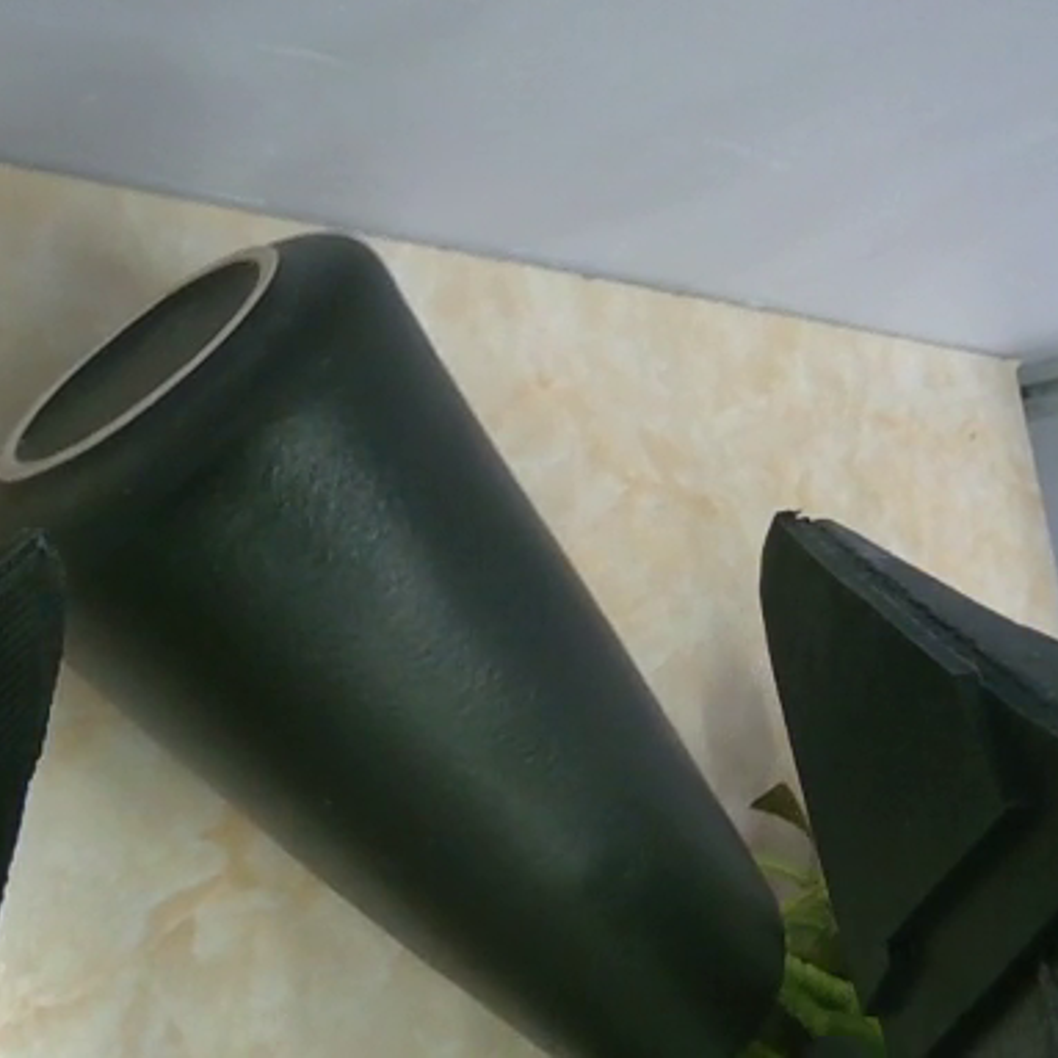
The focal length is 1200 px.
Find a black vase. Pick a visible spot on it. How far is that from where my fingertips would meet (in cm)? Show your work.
Where the fingertips would meet: pixel (428, 550), depth: about 14.9 cm
Black vase: pixel (332, 609), depth: about 20.6 cm
Forward = object depth - fingertip depth = 20.6 - 14.9 = 5.7 cm
Right of the fingertips: about -1.7 cm
Down from the fingertips: about 1.8 cm
Total distance = sqrt(forward^2 + right^2 + down^2) = sqrt(5.7^2 + (-1.7)^2 + 1.8^2) = 6.2 cm
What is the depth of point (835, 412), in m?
0.534
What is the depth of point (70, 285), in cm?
28.1
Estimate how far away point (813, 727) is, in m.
0.132
